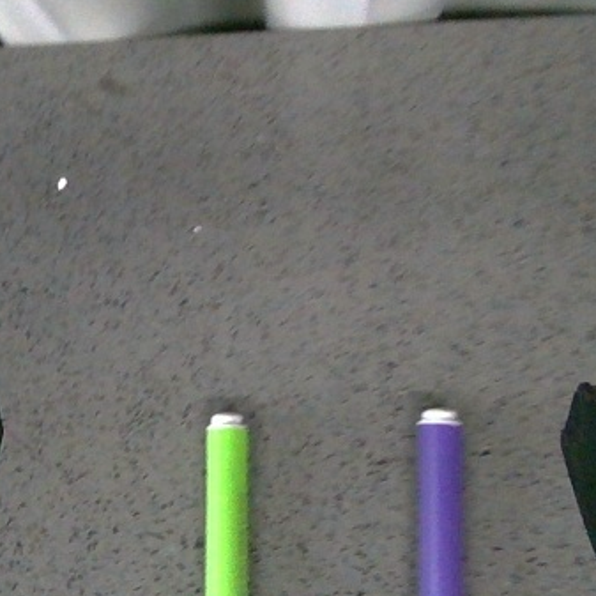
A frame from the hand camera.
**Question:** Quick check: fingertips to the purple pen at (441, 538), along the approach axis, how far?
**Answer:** 87 mm

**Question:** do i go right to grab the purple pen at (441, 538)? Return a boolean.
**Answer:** true

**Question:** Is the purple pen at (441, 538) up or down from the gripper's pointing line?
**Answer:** down

